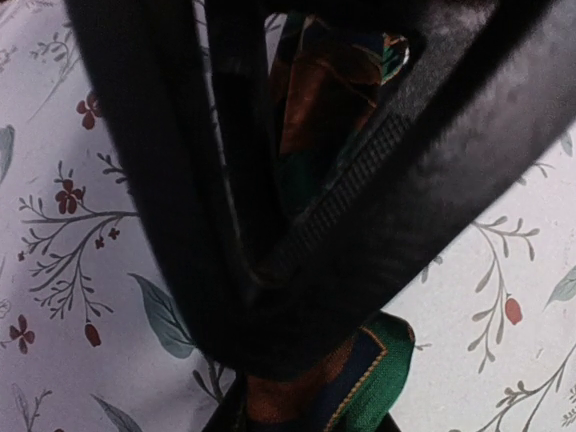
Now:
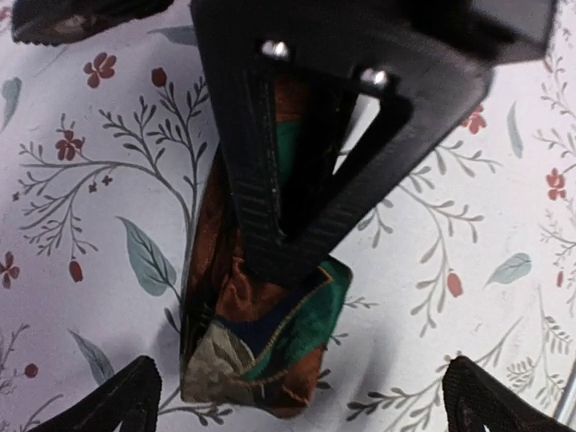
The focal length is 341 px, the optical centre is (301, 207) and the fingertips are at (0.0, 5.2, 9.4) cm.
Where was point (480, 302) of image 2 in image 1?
[540, 325]
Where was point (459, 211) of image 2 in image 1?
[513, 227]
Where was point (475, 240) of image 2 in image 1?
[532, 257]
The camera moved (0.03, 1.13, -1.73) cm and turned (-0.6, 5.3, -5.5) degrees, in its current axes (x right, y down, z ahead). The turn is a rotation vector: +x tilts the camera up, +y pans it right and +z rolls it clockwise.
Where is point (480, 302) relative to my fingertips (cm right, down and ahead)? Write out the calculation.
Same point in image 1: (540, 325)
Lens distortion: too large to triangulate
Depth by eye ~ 12.9 cm
Right of the camera ~ 7.7 cm
Down from the camera ~ 4.1 cm
From the fingertips = (right, down, depth) - fingertips = (7.7, 4.1, 12.9) - (0.0, 5.2, 9.4) = (7.7, -1.1, 3.5) cm
Between the fingers? no
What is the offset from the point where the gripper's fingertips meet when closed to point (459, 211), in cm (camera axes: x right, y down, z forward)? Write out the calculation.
Same point in image 1: (513, 227)
Lens distortion: too large to triangulate
Depth by eye ~ 13.4 cm
Right of the camera ~ 6.7 cm
Down from the camera ~ 0.2 cm
From the fingertips = (right, down, depth) - fingertips = (6.7, 0.2, 13.4) - (0.0, 5.2, 9.4) = (6.7, -5.0, 4.0) cm
Between the fingers? no
